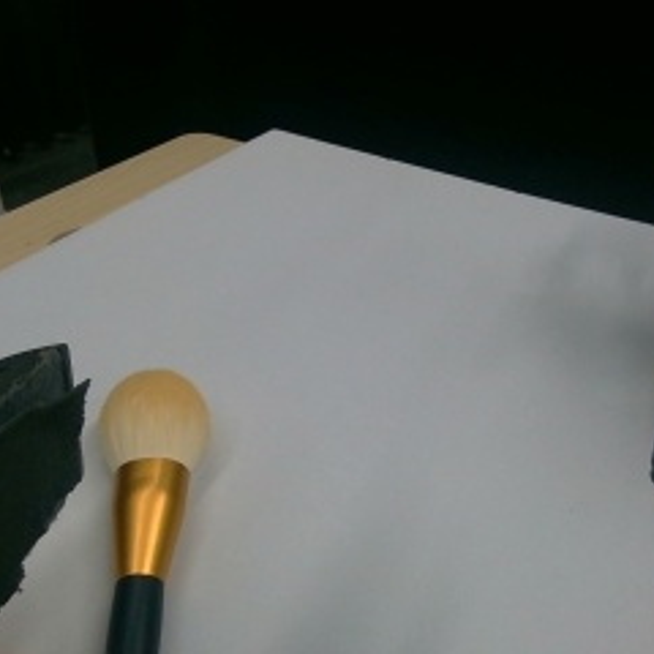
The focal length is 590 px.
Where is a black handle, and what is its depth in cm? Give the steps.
Pixel: (137, 592)
Endpoints: (113, 614), (162, 614)
Size in the image = 162 - 113 = 49 px
Real size ≈ 1.6 cm
Distance = focal length × real size / size in the image = 590 × 1.6 / 49 = 19.3 cm
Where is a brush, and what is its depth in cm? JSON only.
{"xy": [153, 412], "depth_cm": 24.4}
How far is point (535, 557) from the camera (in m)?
0.239
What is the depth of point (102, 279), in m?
0.376
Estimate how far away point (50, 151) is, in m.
2.219
